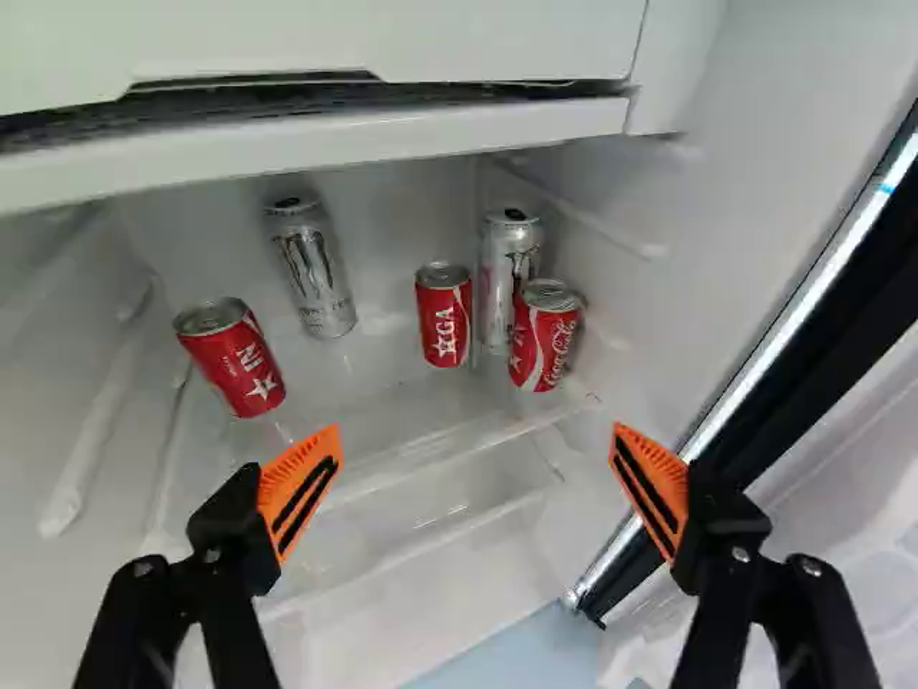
Based on the photo, the length of the red can seen at <234, 363> is estimated at 10.8 centimetres.
Of the tall silver can seen at <313, 272> and the red can seen at <234, 363>, the one farther from the camera is the tall silver can.
